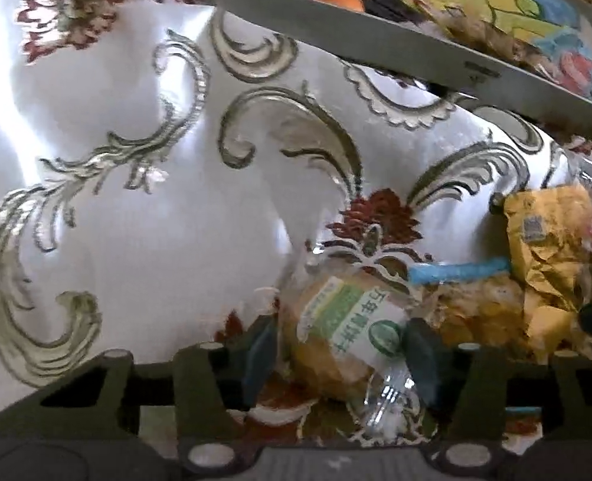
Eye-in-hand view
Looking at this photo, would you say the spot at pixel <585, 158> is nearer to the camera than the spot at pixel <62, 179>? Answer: nope
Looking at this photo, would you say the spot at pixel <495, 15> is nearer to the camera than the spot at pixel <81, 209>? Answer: nope
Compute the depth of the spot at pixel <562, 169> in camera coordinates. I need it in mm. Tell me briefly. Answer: About 210 millimetres.
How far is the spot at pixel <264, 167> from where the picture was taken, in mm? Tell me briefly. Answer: Maybe 206 millimetres.
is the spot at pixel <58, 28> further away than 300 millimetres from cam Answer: nope
